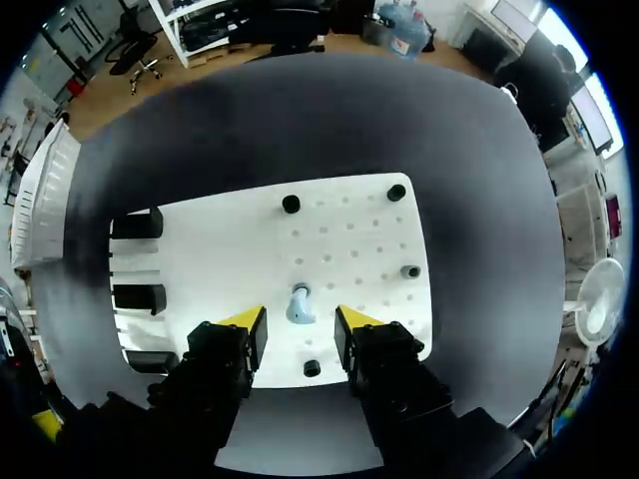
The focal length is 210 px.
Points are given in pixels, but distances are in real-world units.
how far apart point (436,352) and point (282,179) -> 20 cm.
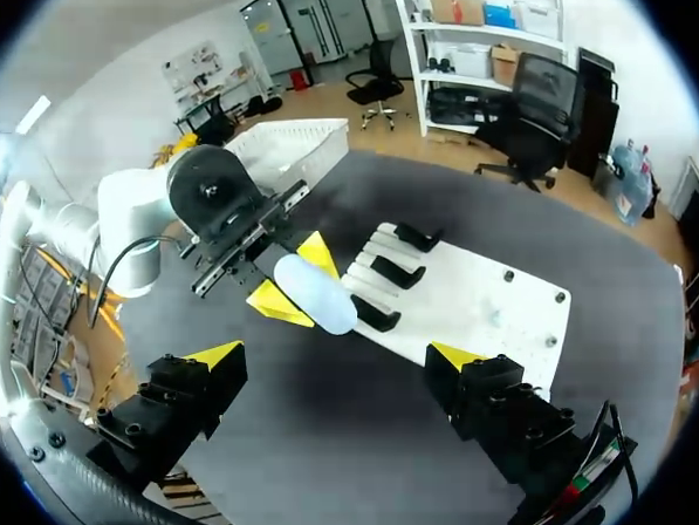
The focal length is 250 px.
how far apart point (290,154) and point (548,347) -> 67 cm.
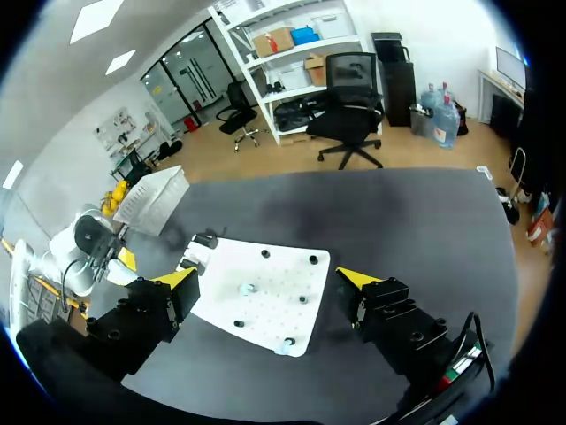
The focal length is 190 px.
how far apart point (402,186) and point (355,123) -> 105 cm.
